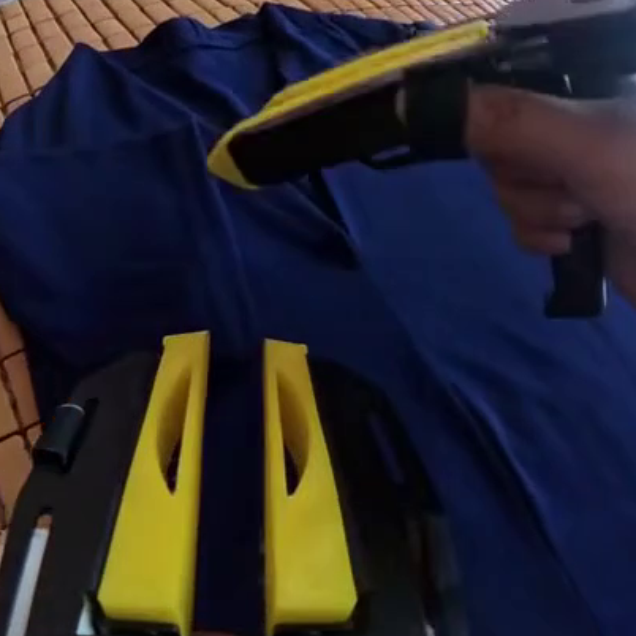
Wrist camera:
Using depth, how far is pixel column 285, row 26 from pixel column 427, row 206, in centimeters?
20.9 centimeters.
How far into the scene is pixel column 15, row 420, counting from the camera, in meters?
0.182 meters.
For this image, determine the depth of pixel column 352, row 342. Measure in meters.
0.233 meters.
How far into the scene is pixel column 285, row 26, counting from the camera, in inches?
13.3 inches.
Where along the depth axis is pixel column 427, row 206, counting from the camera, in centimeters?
28.6 centimeters.
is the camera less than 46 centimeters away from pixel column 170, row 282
Yep.
